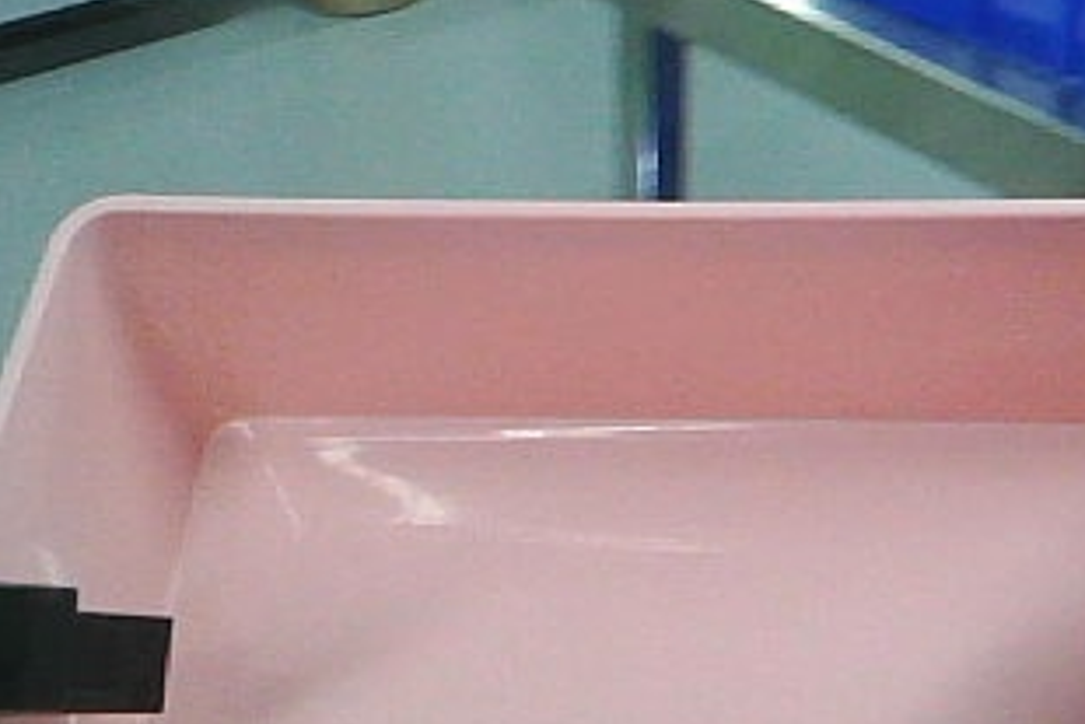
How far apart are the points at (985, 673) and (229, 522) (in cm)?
20.3
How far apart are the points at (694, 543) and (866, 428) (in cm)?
5.7
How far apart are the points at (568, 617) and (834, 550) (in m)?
0.071
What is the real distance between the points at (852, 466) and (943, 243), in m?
0.091
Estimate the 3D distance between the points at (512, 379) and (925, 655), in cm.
12.9
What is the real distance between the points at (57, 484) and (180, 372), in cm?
6.3
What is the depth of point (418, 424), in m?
0.475
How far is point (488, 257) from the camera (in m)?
0.412
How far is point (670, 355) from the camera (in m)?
0.447
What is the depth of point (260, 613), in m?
0.448
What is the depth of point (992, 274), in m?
0.413
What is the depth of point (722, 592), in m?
0.447
